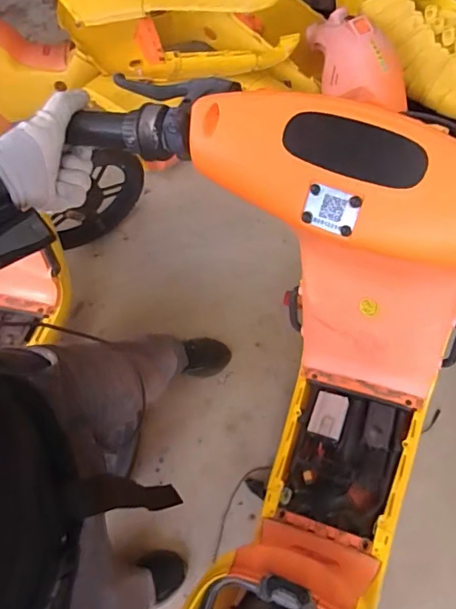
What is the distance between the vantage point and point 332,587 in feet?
2.138

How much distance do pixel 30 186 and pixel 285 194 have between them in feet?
0.817

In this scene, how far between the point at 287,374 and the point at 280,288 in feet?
0.885

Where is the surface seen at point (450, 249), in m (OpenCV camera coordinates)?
(0.179, -0.044, 0.369)

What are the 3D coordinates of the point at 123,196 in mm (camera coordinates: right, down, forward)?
(-321, -335, 1464)

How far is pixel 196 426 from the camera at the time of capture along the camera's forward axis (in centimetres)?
134.6

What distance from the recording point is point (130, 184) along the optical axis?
4.576ft

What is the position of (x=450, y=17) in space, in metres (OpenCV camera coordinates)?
(0.642, -0.831, 1.300)

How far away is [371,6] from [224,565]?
1520 mm

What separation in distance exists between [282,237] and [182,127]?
3.692 feet

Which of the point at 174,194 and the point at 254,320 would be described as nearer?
the point at 254,320

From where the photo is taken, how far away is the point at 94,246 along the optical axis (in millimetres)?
1569

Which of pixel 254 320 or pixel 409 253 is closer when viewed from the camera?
pixel 409 253

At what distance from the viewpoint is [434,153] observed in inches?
13.61

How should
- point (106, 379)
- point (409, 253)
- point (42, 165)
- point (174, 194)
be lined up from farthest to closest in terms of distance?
point (174, 194), point (106, 379), point (42, 165), point (409, 253)

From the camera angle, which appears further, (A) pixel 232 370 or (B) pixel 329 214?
(A) pixel 232 370

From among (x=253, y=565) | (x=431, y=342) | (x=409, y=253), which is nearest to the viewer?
(x=409, y=253)

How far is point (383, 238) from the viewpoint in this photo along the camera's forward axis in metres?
0.383

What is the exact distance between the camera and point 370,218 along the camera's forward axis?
37.8cm

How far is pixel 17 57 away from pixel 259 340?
126.3cm

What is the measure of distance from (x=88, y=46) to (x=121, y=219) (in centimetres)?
59.2

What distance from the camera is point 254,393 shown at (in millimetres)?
1367

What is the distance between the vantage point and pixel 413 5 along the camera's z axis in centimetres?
132.6
